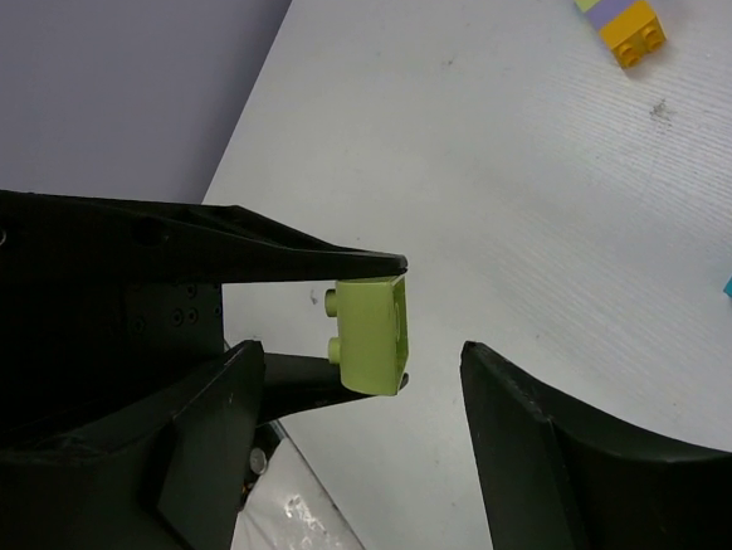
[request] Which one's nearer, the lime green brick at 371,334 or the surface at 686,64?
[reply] The lime green brick at 371,334.
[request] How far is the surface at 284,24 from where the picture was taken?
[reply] About 64.1 cm.
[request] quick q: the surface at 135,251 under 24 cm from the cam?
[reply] Yes.
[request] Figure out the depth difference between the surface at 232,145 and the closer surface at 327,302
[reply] About 53.3 cm.
